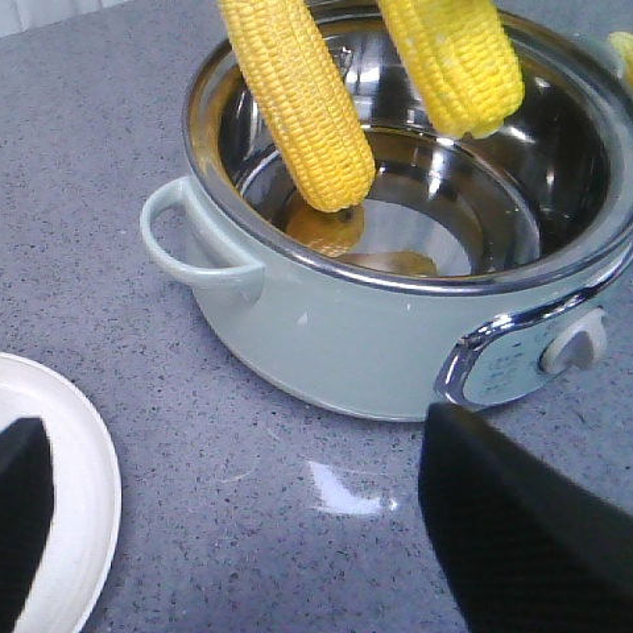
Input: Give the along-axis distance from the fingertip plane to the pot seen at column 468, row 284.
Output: Estimated 0.156 m.
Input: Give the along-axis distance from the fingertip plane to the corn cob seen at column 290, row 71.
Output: Estimated 0.269 m.
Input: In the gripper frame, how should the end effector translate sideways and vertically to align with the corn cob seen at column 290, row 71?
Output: Move the gripper 0.033 m to the right and 0.050 m up.
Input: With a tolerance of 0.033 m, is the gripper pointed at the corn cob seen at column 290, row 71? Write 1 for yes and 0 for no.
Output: 0
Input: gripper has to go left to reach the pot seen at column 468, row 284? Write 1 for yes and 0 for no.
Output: 0
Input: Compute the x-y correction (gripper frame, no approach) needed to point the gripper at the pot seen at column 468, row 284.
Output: The sideways and vertical offset from the gripper's axis to the pot seen at column 468, row 284 is 0.100 m to the right and 0.029 m down.
